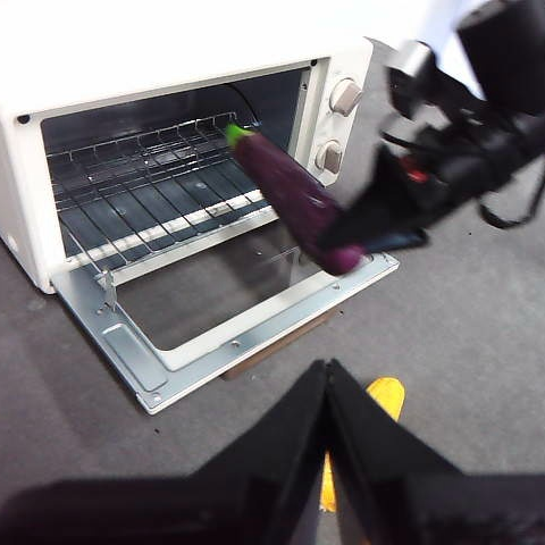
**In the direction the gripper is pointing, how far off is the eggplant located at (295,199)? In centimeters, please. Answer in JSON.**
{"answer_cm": 28.7}

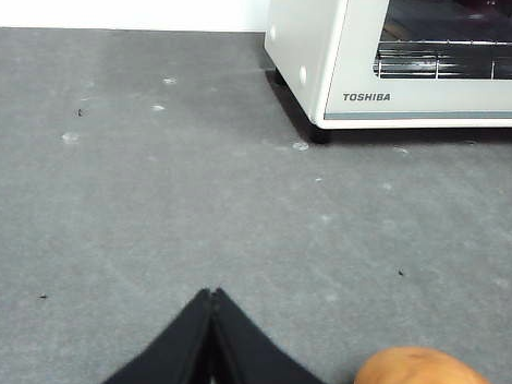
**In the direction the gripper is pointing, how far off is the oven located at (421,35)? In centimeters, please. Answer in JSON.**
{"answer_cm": 30.4}

